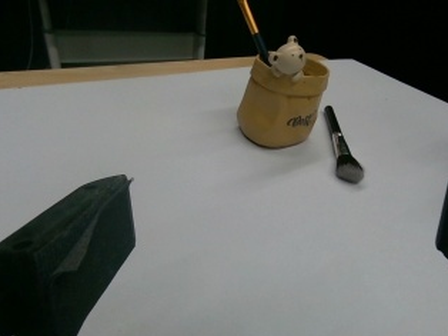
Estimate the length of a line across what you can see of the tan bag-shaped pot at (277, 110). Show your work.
Real size ≈ 7.5 cm
Edge pixels: (246, 89), (317, 112)
Size in the image = √((317 - 246)² + (112 - 89)²) = 75 px
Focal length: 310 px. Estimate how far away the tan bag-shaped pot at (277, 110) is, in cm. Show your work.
Distance from the camera = focal length · real size / size in the image = 310 · 7.5 / 75 = 31.0 cm
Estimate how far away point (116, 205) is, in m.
0.072
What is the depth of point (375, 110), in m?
0.454
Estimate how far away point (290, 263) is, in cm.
20.9
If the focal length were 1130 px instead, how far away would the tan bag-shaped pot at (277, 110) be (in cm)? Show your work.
Distance from the camera = focal length · real size / size in the image = 1130 · 7.5 / 75 = 113.0 cm
